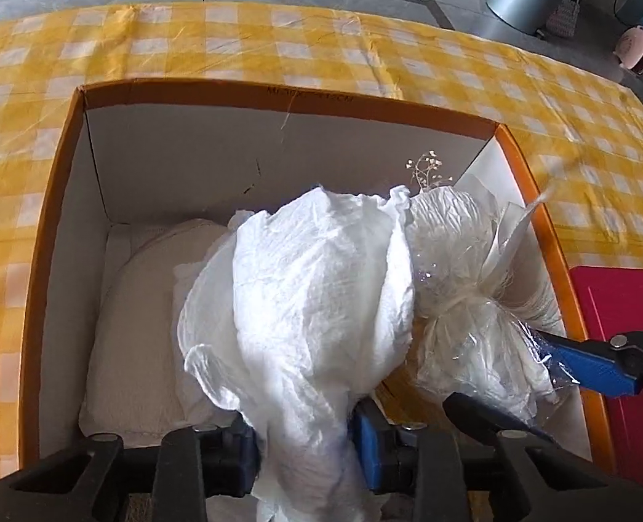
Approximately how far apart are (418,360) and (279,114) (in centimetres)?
12.5

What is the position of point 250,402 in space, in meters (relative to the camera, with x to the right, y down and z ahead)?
(-0.020, 0.039, 0.122)

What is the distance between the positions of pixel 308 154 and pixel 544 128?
0.34 metres

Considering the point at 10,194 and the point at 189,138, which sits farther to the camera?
the point at 10,194

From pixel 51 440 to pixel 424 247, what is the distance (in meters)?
0.15

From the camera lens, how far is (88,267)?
206 millimetres

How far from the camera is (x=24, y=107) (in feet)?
0.95

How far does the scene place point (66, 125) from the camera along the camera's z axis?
15.5 centimetres

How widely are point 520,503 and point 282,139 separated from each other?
193mm

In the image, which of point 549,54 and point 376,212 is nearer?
point 376,212

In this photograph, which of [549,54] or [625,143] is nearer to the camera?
[625,143]

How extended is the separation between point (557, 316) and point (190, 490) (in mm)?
175

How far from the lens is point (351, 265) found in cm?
14.2

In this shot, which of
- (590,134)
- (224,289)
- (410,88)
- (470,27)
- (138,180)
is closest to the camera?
(224,289)

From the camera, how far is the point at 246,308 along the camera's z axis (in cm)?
14.2

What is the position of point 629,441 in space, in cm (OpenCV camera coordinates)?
(13.4, 7.4, 15.4)

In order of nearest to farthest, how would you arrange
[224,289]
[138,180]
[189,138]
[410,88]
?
1. [224,289]
2. [189,138]
3. [138,180]
4. [410,88]

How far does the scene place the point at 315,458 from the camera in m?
0.12

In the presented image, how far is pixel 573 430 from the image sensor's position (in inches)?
6.65

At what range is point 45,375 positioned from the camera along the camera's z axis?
0.13 meters

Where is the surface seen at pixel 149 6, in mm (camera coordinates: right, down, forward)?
(-166, -254, 380)

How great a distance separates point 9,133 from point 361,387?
1.019ft

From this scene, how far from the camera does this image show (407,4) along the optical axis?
52.57 inches
